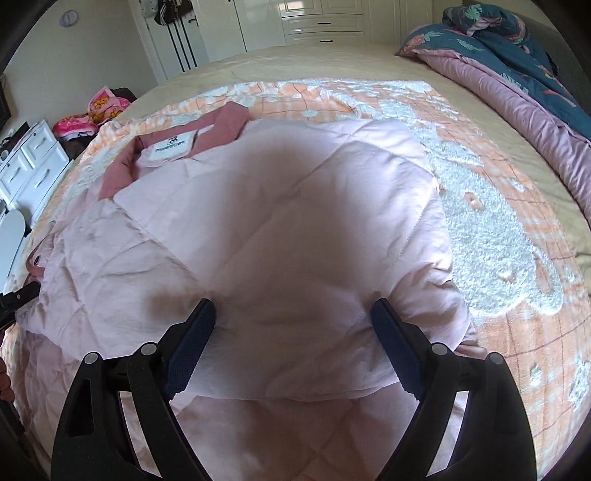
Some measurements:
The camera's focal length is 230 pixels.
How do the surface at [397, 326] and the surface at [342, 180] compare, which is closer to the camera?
the surface at [397, 326]
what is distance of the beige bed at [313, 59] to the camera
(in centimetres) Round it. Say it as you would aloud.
sixty centimetres
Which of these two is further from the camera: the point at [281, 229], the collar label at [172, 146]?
the collar label
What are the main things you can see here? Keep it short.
A bed, a pink garment, a patterned blanket, a bunched quilt, drawers and cabinets.
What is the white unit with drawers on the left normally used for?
Storing belongings.
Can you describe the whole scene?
A pale pink garment with a darker pink collar is spread over an orange and white patterned blanket on a bed, with black gripper fingers in the foreground. A bunched-up dark blue and pink quilt lies at the upper right. Behind the bed are pale cabinets, and a white drawer unit stands on the left.
